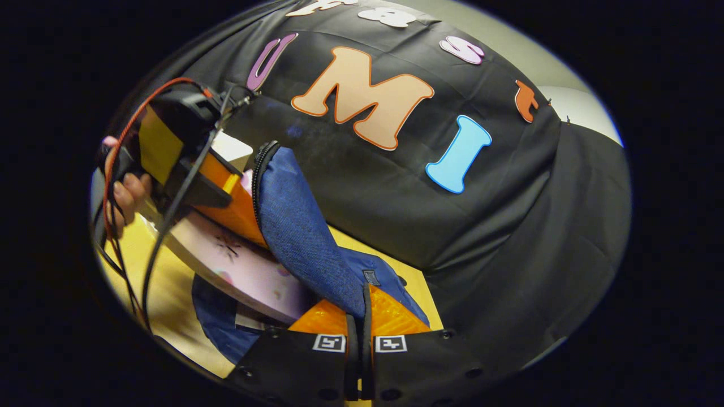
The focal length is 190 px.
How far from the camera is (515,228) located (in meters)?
0.67

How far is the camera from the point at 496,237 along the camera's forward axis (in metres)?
0.68

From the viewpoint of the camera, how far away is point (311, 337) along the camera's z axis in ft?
0.20

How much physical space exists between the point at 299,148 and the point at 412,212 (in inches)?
17.71

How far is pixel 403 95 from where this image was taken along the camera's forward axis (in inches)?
17.31

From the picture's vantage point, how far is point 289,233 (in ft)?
0.27

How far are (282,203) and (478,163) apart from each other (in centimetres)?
68.6

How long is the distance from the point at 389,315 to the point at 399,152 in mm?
527

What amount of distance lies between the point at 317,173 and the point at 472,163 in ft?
1.79

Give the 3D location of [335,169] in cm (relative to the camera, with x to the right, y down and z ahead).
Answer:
(-8.5, -13.7, 55.8)

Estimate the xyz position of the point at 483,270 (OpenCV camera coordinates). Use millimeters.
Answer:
(628, 367, 728)

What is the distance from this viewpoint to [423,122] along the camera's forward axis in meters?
0.49

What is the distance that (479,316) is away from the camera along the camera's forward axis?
1.952ft

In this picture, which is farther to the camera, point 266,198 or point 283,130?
point 283,130

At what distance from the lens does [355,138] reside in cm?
51.5

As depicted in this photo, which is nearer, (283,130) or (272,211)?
(272,211)

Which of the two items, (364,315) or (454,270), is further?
(454,270)
